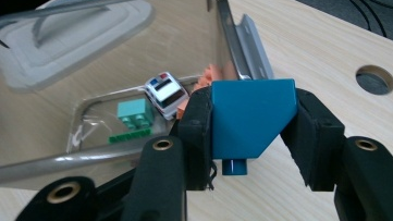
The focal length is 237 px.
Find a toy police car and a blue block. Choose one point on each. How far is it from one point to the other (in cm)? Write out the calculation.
Toy police car: pixel (165, 90), depth ≈ 27.1 cm
Blue block: pixel (250, 117), depth ≈ 8.9 cm
Gap across the image ≈ 8.2 cm
Depth gap = 27.1 - 8.9 = 18.2 cm
Distance = sqrt(gap across the image^2 + depth gap^2) = sqrt(8.2^2 + 18.2^2) = 20.0 cm
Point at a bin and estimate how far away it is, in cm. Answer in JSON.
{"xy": [218, 8], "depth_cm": 21.8}
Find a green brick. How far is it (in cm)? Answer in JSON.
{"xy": [135, 112], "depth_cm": 26.6}
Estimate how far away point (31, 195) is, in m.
0.258
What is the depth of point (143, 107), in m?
0.269
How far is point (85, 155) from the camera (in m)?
0.146
